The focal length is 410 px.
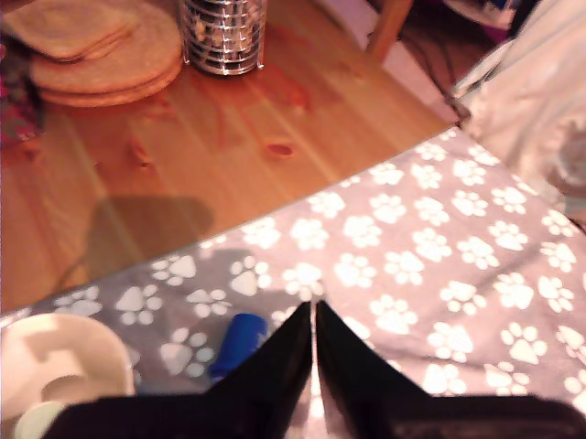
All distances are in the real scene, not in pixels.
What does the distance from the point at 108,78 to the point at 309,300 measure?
288mm

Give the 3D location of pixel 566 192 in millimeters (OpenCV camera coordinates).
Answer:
(348, -39, 535)

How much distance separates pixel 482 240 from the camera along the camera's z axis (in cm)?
37.0

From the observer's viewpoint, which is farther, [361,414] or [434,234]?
[434,234]

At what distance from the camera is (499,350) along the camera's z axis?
0.307 m

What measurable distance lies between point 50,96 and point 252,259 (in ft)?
0.859

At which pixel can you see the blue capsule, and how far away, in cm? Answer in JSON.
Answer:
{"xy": [241, 343], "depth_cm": 25.6}

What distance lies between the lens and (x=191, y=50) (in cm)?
45.5

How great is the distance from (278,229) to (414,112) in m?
0.241

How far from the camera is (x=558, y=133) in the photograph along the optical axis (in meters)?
0.535

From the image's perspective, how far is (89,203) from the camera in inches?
13.56

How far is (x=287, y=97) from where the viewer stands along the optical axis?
46.9cm

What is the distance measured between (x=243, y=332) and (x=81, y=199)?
0.190 meters

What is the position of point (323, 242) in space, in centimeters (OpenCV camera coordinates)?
(2.3, 1.7, 34.7)

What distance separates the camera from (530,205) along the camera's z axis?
40.4 centimetres

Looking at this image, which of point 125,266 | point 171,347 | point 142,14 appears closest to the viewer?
point 171,347

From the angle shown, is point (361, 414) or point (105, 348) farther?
point (105, 348)

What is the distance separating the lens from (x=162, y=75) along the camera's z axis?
0.435 m
